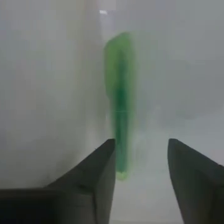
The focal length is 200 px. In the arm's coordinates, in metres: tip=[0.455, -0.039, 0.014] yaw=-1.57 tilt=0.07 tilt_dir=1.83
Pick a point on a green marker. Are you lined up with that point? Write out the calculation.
Green marker: pixel (120, 102)
Spot straight below the gripper: (143, 132)
Offset right in the image ≈ -0.014 m
Offset up in the image ≈ 0.020 m
Image right, in the arm's axes = (cos(yaw), sin(yaw)) = (cos(-1.57), sin(-1.57)) = (0.001, -1.000)
Image up, in the arm's axes = (-sin(yaw), cos(yaw)) = (1.000, 0.001)
Move = offset right × image right + offset up × image up = -0.014 × (0.001, -1.000) + 0.020 × (1.000, 0.001) = (0.020, 0.014) m
Goal = tip + move = (0.455, -0.039) + (0.020, 0.014) = (0.475, -0.025) m
Distance to move = √(0.020² + 0.014²) = 0.024 m
Lined up (within 0.02 m)? 0.024 ≥ 0.02, so no
